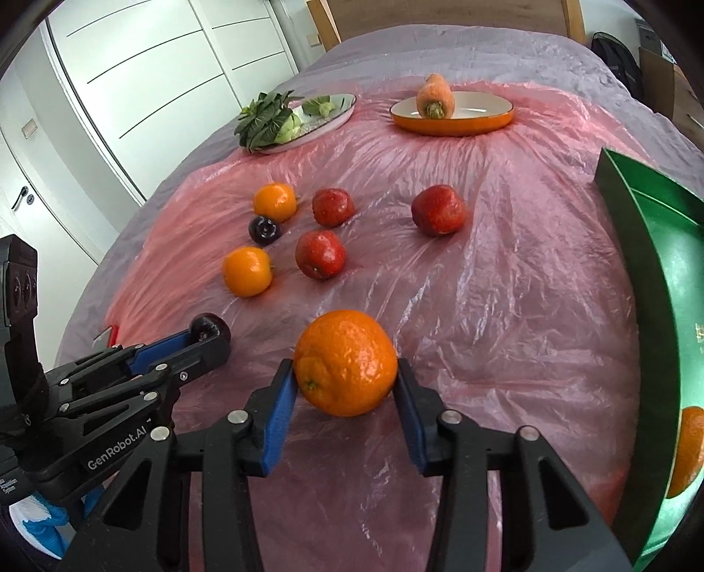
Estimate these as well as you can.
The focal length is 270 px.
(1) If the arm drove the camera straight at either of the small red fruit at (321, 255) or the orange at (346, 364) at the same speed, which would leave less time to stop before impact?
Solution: the orange
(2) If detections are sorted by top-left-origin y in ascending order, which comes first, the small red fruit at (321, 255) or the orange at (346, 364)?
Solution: the small red fruit
